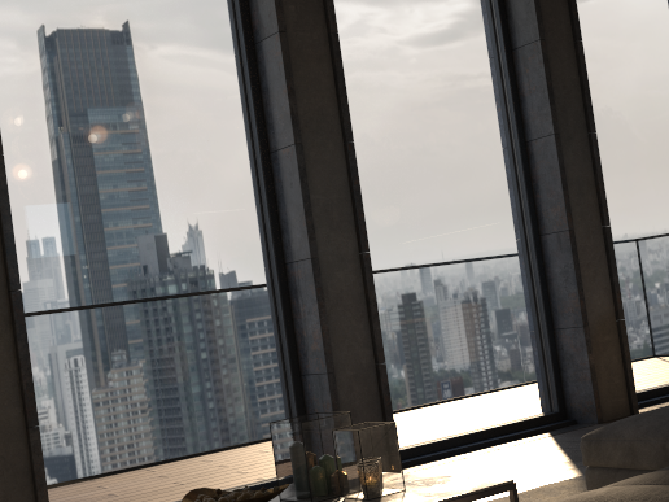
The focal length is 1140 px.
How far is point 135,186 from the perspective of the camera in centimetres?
576

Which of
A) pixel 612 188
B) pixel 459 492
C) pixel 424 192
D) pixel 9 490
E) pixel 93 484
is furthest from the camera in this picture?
pixel 612 188

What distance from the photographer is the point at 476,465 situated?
19.9 feet

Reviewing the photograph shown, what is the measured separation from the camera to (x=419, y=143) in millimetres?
6826

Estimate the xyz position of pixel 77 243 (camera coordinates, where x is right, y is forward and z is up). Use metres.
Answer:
(-1.24, 5.55, 0.04)

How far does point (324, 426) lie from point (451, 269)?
3.26 m

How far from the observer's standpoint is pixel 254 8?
617cm

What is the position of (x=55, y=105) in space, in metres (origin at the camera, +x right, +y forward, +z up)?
(-1.35, 5.58, 0.70)

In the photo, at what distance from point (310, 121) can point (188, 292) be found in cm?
111

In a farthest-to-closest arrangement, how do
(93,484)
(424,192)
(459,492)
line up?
(424,192)
(93,484)
(459,492)

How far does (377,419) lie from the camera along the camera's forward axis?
6086 mm

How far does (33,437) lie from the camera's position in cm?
502

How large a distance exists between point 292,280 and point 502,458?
1.48 m

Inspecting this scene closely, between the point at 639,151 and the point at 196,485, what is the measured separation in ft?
13.2

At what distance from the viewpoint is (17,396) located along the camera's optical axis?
5033 mm

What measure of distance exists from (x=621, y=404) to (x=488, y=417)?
921mm

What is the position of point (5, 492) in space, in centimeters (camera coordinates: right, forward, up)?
(-141, 495, -104)

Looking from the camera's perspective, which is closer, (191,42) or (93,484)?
(93,484)

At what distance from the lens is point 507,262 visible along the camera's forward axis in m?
7.11

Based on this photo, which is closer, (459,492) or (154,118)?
(459,492)

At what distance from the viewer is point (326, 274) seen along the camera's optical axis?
601 centimetres

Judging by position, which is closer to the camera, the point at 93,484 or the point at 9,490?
the point at 9,490

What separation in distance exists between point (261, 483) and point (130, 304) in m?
1.16
